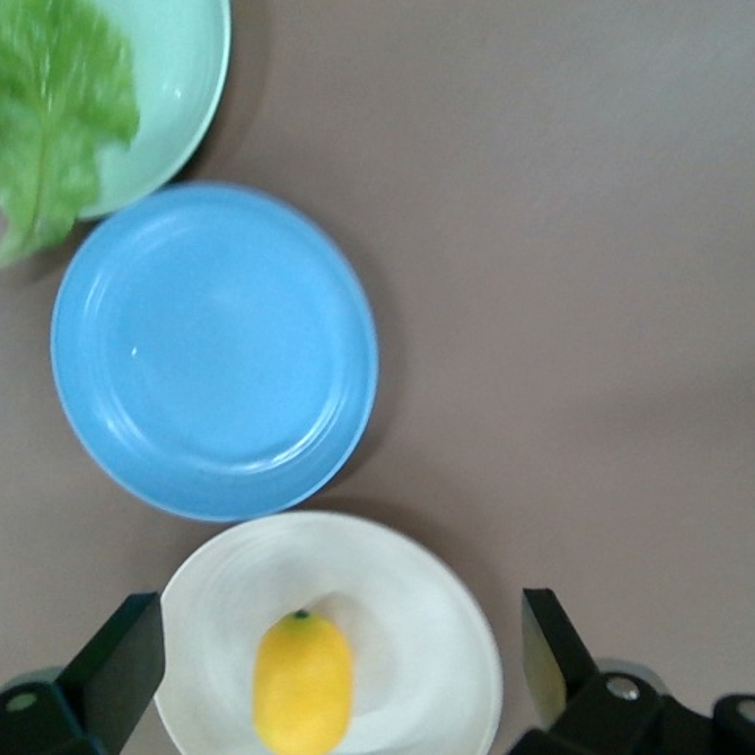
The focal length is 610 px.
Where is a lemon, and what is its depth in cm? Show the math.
Pixel: (302, 685)
Opposite edges: (252, 682), (353, 682)
Size in the image = 353 - 252 = 101 px
Actual size: about 6.0 cm
Distance = focal length * actual size / size in the image = 610 * 6.0 / 101 = 36.2 cm
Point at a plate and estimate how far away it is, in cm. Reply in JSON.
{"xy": [419, 622], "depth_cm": 38.5}
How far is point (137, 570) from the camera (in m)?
0.42
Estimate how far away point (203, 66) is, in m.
0.34
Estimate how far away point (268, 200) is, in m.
0.34
